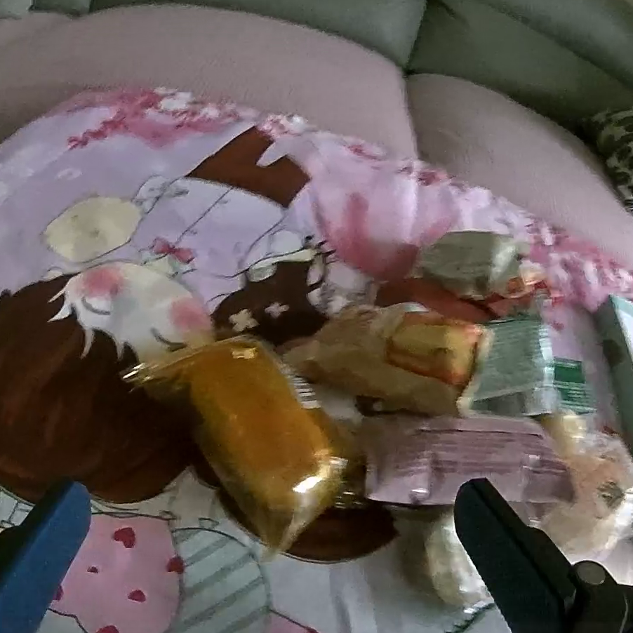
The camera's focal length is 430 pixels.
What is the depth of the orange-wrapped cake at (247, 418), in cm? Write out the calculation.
True size ≈ 8.7 cm
Edges: (187, 346), (323, 511)
Apparent size = √((323 − 187)² + (511 − 346)²) = 214 px
Distance = focal length × true size / apparent size = 430 × 8.7 / 214 = 17.5 cm
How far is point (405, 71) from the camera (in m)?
0.80
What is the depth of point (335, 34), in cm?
74.0
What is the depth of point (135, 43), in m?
0.52
